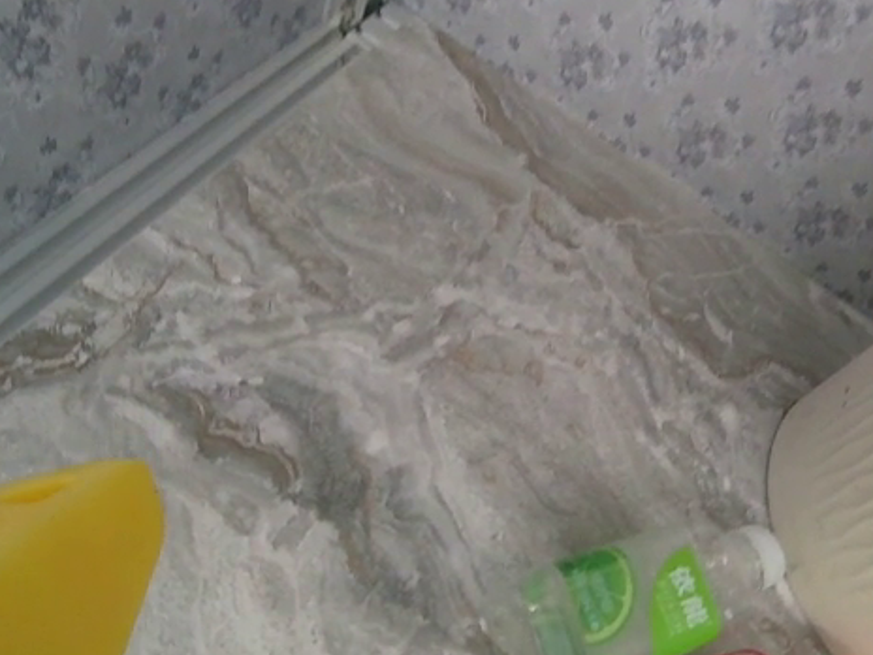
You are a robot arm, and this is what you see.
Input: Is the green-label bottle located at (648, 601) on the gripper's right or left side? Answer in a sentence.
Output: To line up with the green-label bottle located at (648, 601), the gripper must shift right.
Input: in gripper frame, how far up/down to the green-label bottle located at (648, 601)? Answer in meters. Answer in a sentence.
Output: In the gripper frame, the vertical correction needed to align with the green-label bottle located at (648, 601) is 0.236 m down.
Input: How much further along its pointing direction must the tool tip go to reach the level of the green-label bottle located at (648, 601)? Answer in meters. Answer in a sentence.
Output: The approach depth from the fingertips to the green-label bottle located at (648, 601) is about 0.166 m.
